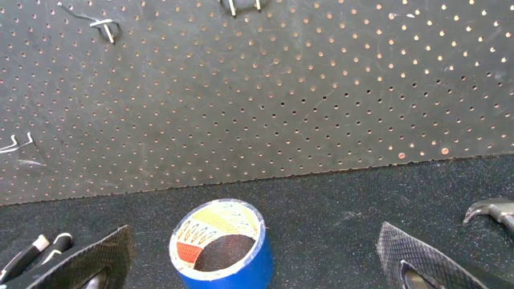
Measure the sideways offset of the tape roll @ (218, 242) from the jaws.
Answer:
left 4.4 cm
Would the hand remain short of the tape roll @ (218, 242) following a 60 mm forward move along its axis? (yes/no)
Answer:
yes
